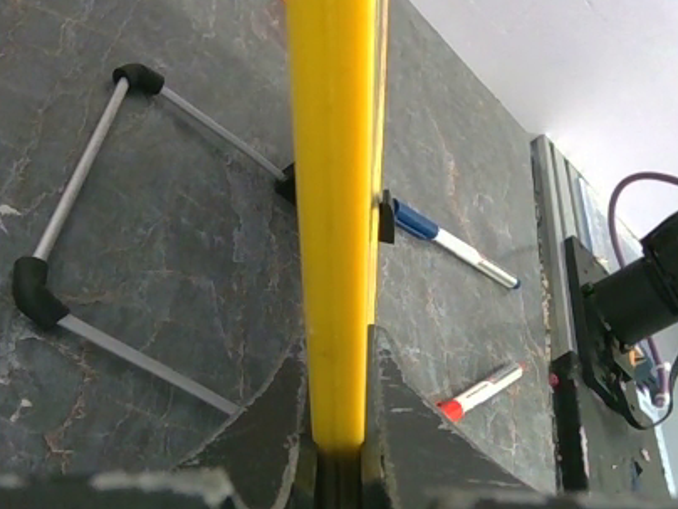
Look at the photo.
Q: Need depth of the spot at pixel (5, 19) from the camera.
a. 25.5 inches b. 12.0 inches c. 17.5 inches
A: b
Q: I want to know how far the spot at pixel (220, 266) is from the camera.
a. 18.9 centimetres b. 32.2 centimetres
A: b
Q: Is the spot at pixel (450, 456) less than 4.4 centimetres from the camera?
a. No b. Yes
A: a
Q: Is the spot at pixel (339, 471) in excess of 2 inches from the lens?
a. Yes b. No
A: a
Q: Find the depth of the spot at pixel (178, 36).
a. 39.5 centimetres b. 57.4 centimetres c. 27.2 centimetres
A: a
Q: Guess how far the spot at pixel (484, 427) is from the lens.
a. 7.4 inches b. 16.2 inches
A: b
